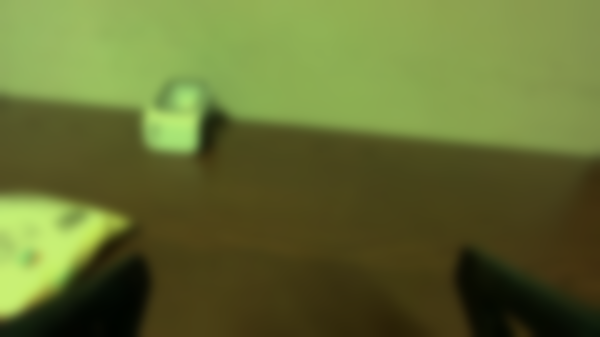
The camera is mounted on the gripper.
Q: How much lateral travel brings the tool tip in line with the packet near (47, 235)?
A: 21.6 cm left
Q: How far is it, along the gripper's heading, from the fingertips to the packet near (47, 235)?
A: around 13.8 cm
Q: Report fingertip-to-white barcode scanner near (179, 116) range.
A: around 41.0 cm
